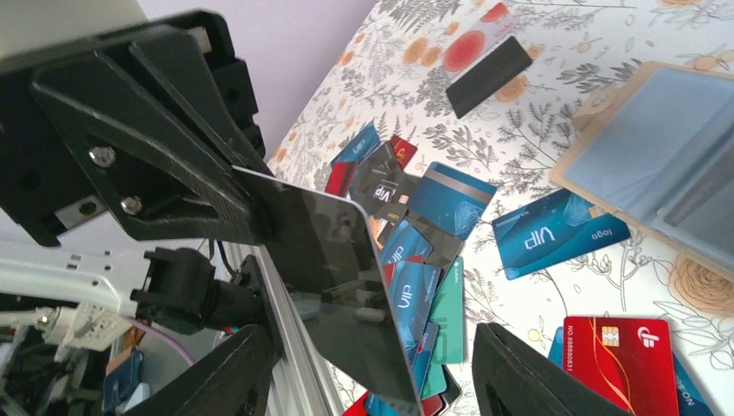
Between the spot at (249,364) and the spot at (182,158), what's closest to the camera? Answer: the spot at (249,364)
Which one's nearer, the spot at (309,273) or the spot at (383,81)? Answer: the spot at (309,273)
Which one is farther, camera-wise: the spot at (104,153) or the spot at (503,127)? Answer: the spot at (503,127)
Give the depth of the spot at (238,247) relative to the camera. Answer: about 625 millimeters
